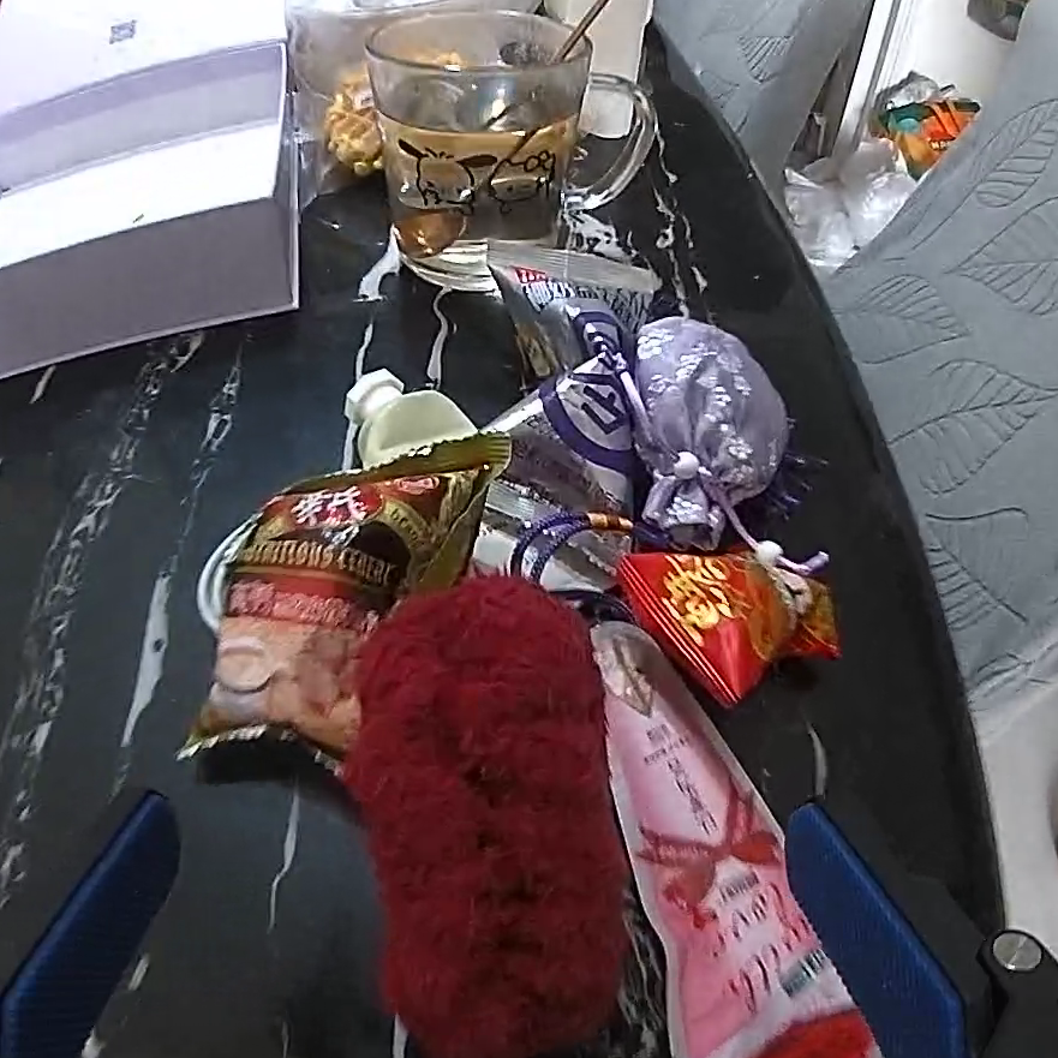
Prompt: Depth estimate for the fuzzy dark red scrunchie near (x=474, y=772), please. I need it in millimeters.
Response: around 129 millimeters

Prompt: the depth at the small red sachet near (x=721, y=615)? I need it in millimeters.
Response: around 181 millimeters

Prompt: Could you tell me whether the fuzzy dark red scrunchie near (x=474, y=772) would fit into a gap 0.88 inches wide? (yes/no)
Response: no

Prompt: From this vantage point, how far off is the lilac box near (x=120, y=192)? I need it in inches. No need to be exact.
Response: around 14 inches

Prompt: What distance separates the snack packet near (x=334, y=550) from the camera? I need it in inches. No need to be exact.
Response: around 7 inches

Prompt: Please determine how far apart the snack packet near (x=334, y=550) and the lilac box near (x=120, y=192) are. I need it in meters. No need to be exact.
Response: around 0.34 meters

